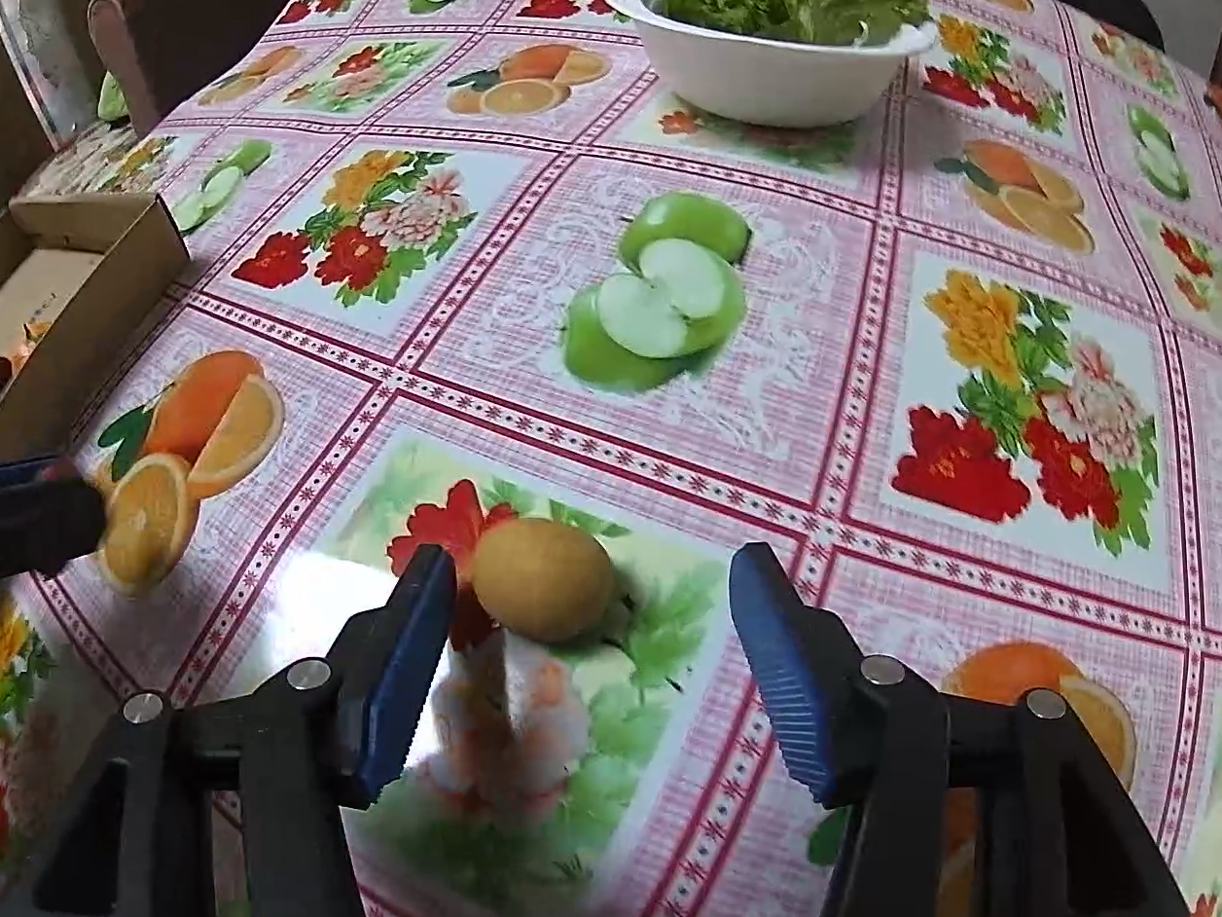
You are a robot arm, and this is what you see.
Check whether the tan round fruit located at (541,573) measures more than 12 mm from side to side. Yep
